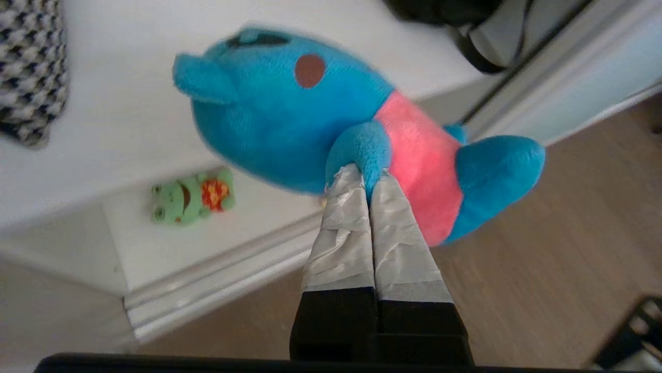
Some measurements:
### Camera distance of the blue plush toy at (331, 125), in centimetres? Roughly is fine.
16 centimetres

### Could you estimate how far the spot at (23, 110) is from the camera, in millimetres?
323 millimetres

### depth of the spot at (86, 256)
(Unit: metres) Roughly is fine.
0.57 metres

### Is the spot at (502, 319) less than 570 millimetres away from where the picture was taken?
no

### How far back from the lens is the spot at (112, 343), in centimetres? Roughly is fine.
59 centimetres

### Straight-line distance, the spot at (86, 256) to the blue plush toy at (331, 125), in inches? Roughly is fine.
24 inches

